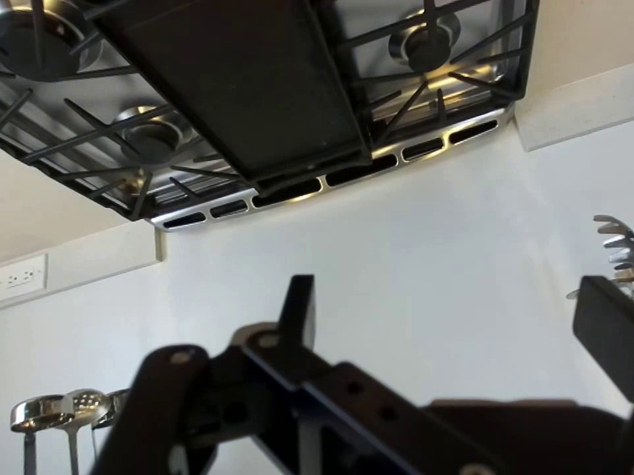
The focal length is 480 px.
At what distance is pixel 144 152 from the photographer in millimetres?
744

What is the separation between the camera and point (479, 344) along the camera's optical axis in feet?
2.550

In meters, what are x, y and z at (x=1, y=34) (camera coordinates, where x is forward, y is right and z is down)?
(0.518, -0.319, -0.207)

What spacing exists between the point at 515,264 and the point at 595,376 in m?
0.207

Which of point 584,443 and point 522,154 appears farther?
point 522,154

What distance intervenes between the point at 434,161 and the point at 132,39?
0.541 m

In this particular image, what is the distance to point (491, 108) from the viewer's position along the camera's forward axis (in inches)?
29.84

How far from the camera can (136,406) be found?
0.315ft

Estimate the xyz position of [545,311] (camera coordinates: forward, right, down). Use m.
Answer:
(0.761, 0.370, 0.121)

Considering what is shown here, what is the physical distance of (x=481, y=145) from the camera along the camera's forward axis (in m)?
0.854

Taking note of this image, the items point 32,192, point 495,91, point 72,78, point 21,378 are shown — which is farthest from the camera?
point 21,378

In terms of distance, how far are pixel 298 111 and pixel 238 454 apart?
0.591 meters

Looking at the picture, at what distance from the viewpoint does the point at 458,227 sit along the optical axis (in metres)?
0.831

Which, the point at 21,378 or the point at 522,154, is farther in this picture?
the point at 21,378

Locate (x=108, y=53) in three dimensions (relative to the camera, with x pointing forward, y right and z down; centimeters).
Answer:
(57.6, -23.8, -21.2)

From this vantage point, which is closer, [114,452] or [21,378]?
[114,452]

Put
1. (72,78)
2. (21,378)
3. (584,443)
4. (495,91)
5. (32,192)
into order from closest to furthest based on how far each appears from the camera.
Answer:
1. (584,443)
2. (72,78)
3. (495,91)
4. (32,192)
5. (21,378)

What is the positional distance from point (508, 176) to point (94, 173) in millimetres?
680

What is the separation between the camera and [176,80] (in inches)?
23.28

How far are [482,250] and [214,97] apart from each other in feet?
1.618

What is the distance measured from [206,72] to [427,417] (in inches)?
22.47

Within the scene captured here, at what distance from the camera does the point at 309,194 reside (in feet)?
2.926

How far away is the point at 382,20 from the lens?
0.593 m
